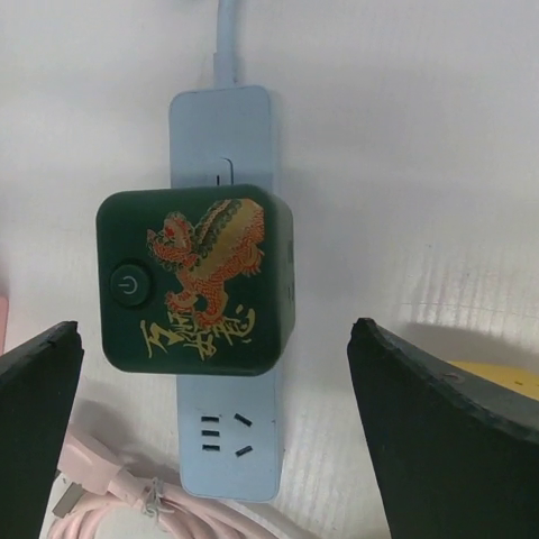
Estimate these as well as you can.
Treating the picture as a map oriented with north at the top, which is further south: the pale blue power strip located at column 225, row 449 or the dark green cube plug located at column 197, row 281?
the pale blue power strip

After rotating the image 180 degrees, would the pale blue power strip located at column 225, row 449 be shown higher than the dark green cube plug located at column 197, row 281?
yes

